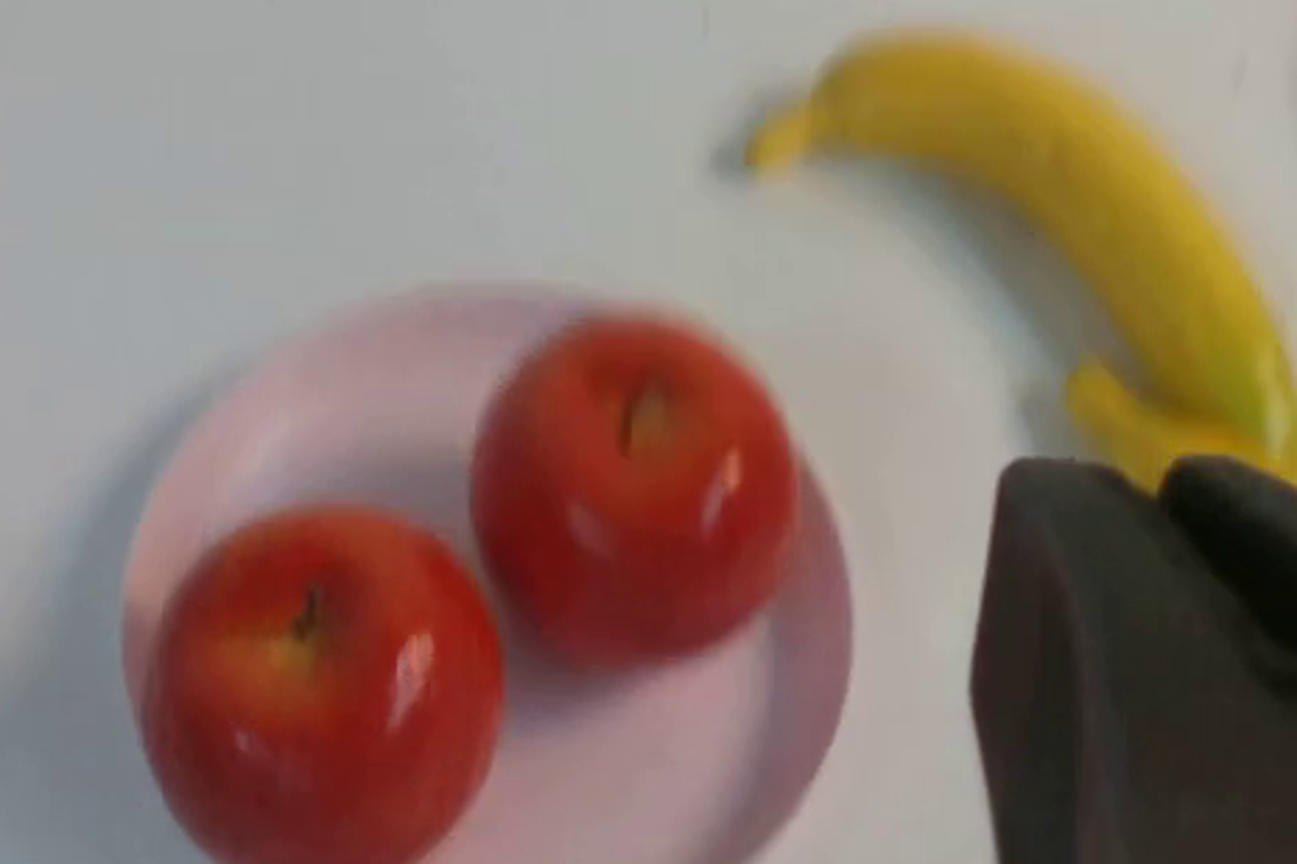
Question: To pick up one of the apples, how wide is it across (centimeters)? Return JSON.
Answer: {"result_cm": 8}

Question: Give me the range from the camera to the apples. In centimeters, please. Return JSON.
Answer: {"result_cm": 37}

